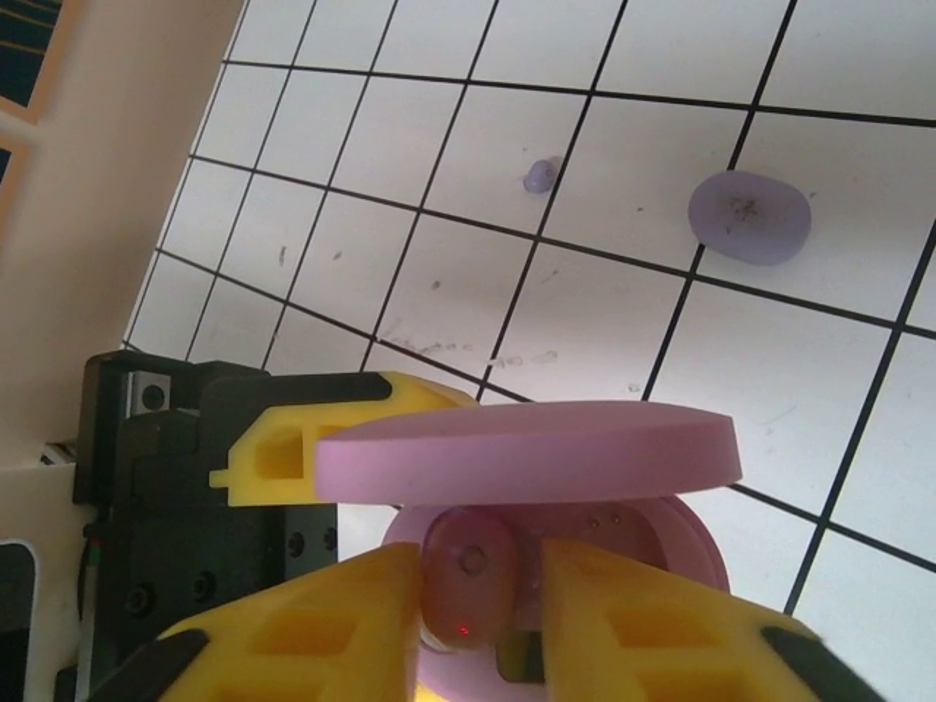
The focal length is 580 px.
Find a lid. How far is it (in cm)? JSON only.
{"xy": [527, 451], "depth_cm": 6.4}
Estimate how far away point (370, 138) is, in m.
0.46
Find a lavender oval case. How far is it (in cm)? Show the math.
Location: (749, 217)
Edge pixels: (736, 258), (763, 175)
Apparent size = sqrt((763 - 736)^2 + (258 - 175)^2) = 87 px
Physical size: about 4.2 cm
Depth = focal length * physical size / apparent size = 580 * 4.2 / 87 = 28.0 cm
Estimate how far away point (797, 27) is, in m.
0.32
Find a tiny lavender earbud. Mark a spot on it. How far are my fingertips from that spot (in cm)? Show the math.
Where the fingertips would meet: pixel (480, 570), depth: about 9.3 cm
Tiny lavender earbud: pixel (540, 177), depth: about 36.9 cm
Ahead = object depth - fingertip depth = 36.9 - 9.3 = 27.6 cm
Right of the fingertips: about 4.5 cm
Down from the fingertips: about -14.9 cm
Total distance = sqrt(ahead^2 + right^2 + down^2) = sqrt(27.6^2 + 4.5^2 + (-14.9)^2) = 31.7 cm
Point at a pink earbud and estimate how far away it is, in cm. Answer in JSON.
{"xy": [468, 582], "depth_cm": 9.1}
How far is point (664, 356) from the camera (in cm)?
32.4
